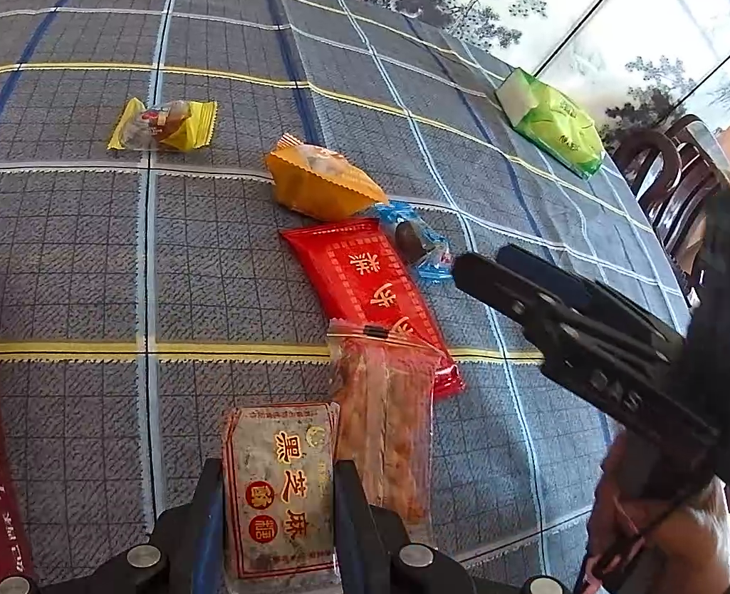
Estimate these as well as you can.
In this picture, how far from the camera is the spot at pixel (238, 41) (cm)? Just the number.
Answer:
31.7
In this picture, how far from the camera is the sesame candy packet at (281, 498) (cm)? Just the number.
Answer:
10.8
In this picture, how far from the camera is the spot at pixel (243, 306) (cm)? Just the number.
Answer:
19.6
In this picture, how far from the camera is the spot at pixel (463, 441) (cm)? Just the number.
Answer:
21.9
In this picture, how far from the camera is the spot at pixel (17, 358) (cm)? Just the number.
Answer:
13.4
In this picture, how far from the camera is the spot at pixel (344, 520) (cm)? Just the number.
Answer:
9.5
